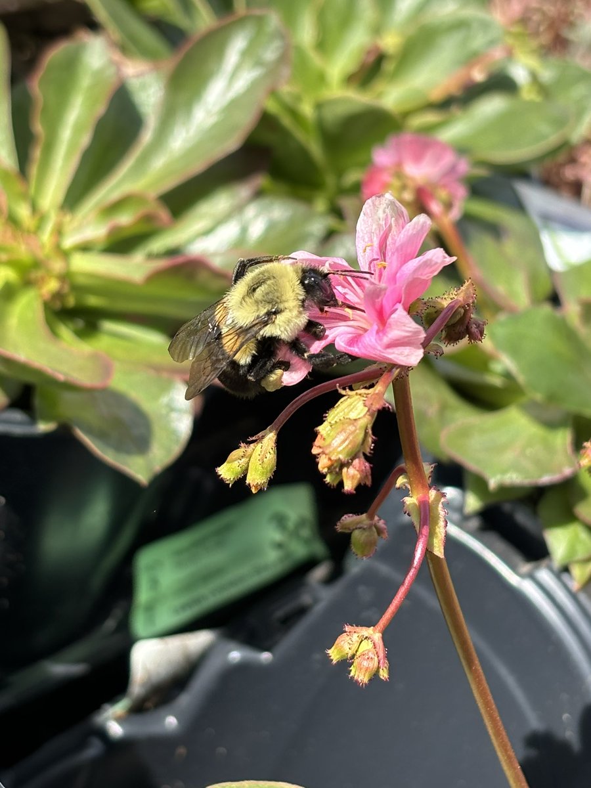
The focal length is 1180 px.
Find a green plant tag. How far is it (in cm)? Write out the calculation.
Location: (223, 558)
Opposite edges: (131, 610), (314, 507)
Span in pixels = sqrt((314 - 131)**2 + (610 - 507)**2) = 210 px
Actual span ~ 3.6 cm
Depth = focal length * actual span / span in pixels = 1180 * 3.6 / 210 = 20.2 cm
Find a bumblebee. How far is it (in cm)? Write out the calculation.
Location: (257, 327)
Opposite edges: (186, 393), (329, 273)
Span in pixels = sqrt((329 - 186)**2 + (393 - 273)**2) = 187 px
Actual span ~ 2.0 cm
Depth = focal length * actual span / span in pixels = 1180 * 2.0 / 187 = 12.6 cm
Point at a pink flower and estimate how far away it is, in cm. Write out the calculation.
Location: (378, 288)
Opposite edges: (296, 381), (405, 211)
Span in pixels = sqrt((405 - 296)**2 + (381 - 211)**2) = 202 px
Actual span ~ 1.9 cm
Depth = focal length * actual span / span in pixels = 1180 * 1.9 / 202 = 11.1 cm
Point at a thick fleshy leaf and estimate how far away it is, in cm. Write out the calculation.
Location: (202, 107)
Opposite edges: (86, 213), (278, 22)
Span in pixels = sqrt((278 - 86)**2 + (213 - 22)**2) = 271 px
Actual span ~ 4.7 cm
Depth = focal length * actual span / span in pixels = 1180 * 4.7 / 271 = 20.5 cm
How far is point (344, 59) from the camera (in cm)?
24.6
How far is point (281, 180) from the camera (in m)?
0.239
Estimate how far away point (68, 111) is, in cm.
20.5
